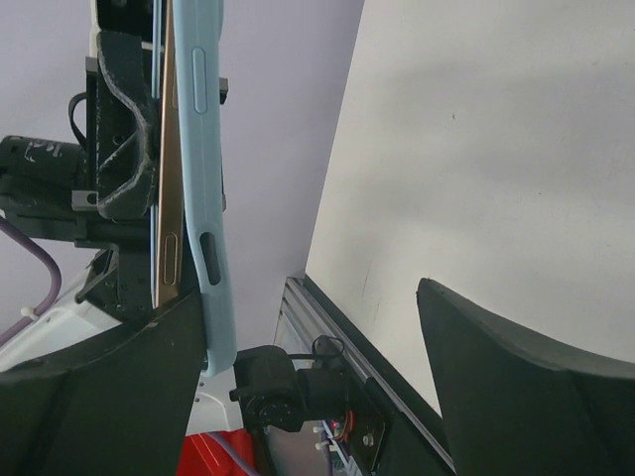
Range to pixel x=450, y=347? Measure in centimeters. Round it.
=> 11 centimeters
Measure how far pixel x=436, y=384 and pixel x=60, y=385 are from each other. Measure in centimeters. Round it.
=> 11 centimeters
What distance separates pixel x=60, y=385 from the camera? Measure in centimeters. Round it.
=> 6 centimeters
Guess how far pixel x=317, y=343 is from the lens. Measure in centimeters. Round it.
=> 58 centimeters
Which object, pixel x=436, y=384 or pixel x=359, y=454, has more distance to the camera?
=> pixel x=359, y=454
Along the viewing direction, how far away is pixel x=254, y=131? Measure in centimeters. Round it.
=> 68 centimeters
Let me know the depth of pixel x=67, y=376. Measure in centimeters. Round it.
=> 6 centimeters
